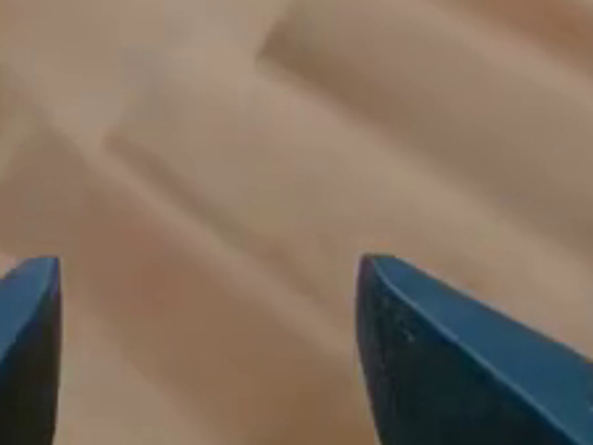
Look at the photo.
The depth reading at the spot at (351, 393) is 9.2 inches.
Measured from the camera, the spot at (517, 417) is 3.0 inches away.
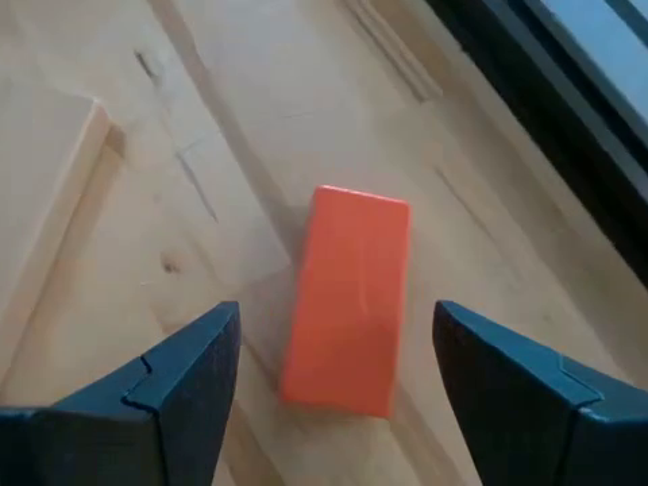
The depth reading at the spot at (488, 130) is 6.3 inches.
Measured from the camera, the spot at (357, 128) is 6.1 inches away.
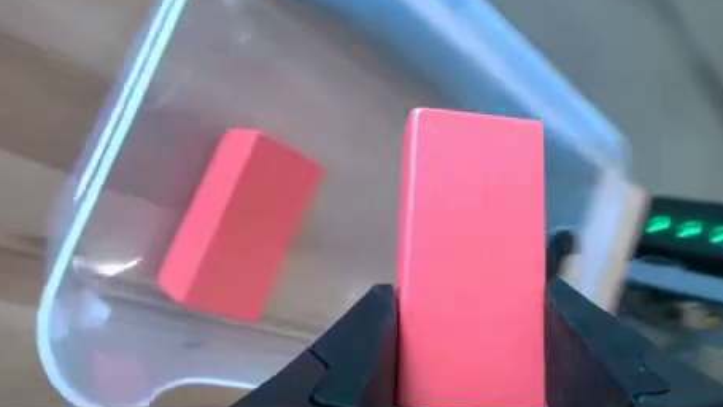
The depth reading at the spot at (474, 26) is 7.1 inches.
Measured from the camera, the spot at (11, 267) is 6.8 inches away.
